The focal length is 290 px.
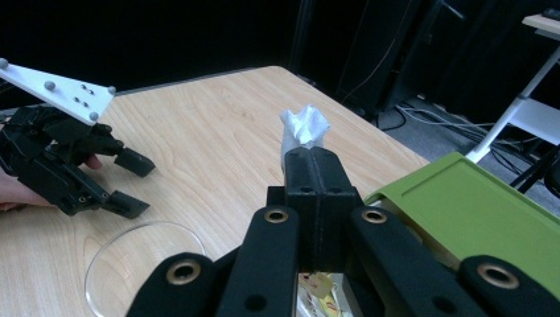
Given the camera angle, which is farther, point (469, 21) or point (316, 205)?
point (469, 21)

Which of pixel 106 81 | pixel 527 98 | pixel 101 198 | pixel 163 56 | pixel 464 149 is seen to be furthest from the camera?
pixel 464 149

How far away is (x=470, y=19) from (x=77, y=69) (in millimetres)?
2069

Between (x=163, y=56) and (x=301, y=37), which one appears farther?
(x=301, y=37)

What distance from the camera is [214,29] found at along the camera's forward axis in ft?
4.191

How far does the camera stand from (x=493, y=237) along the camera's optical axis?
205 millimetres

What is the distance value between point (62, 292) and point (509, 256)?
0.347 metres

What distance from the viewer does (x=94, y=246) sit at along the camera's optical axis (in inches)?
10.97

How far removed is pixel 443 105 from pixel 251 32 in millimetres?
1446

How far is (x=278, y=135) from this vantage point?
47.4 centimetres

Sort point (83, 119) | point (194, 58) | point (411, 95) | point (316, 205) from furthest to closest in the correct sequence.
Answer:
point (411, 95), point (194, 58), point (83, 119), point (316, 205)

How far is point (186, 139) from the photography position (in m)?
0.427

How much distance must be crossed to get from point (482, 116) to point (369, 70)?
35.11 inches

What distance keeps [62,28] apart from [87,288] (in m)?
1.000

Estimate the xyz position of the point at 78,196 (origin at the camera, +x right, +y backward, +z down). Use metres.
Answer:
(-0.176, -0.250, 0.033)

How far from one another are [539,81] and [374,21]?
83.1 cm

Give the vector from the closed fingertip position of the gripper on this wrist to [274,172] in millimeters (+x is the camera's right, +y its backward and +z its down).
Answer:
(-16, -291, 13)

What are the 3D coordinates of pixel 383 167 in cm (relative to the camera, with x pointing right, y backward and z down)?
(16.6, -45.8, 1.4)

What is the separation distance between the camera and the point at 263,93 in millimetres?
579

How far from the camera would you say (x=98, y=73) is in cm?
105.5

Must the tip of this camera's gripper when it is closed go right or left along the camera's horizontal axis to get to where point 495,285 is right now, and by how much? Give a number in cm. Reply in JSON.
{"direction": "right", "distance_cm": 2.9}

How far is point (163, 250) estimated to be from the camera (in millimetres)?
288

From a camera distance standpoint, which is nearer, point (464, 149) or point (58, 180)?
point (58, 180)

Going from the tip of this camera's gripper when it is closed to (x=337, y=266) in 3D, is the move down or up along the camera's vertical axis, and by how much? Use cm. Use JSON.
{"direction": "down", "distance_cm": 2.5}

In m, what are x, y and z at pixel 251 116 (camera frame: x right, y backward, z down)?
(-0.049, -0.503, -0.072)

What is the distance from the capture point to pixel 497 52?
1.671 meters

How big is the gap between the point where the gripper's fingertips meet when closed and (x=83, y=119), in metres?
0.211
